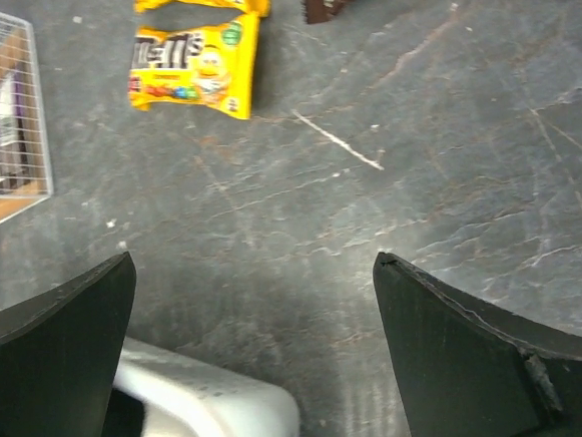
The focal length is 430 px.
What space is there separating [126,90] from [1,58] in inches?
8.85

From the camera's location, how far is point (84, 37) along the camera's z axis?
0.394 meters

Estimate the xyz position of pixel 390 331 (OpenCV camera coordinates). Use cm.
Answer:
(3.0, 3.5, 13.6)

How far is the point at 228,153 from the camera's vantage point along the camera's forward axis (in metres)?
0.301

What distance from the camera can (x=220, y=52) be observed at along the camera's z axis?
27.4 cm

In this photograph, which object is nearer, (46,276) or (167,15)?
(167,15)

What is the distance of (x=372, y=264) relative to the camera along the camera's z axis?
0.248 metres

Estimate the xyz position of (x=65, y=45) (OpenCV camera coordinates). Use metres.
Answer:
(-0.225, -0.173, 0.412)

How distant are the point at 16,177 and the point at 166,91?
0.232m

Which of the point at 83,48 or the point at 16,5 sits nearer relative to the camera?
the point at 83,48

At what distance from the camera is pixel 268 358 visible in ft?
0.947

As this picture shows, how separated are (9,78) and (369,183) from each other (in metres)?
0.407

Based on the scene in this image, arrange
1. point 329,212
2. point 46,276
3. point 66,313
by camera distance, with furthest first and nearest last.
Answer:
point 46,276 > point 329,212 > point 66,313

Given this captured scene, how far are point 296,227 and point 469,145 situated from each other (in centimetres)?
10.9

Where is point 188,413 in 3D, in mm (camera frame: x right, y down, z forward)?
(-43, 82, 180)

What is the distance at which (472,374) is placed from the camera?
85 mm

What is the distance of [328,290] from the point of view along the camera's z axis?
0.862 feet

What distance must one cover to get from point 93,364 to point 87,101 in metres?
0.353

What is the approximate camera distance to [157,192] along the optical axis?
0.343 m

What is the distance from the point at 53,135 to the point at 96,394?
0.398 m

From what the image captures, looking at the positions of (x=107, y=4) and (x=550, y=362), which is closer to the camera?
(x=550, y=362)

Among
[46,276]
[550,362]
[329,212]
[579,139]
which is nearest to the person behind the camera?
[550,362]

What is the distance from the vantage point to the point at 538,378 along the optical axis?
0.216 ft
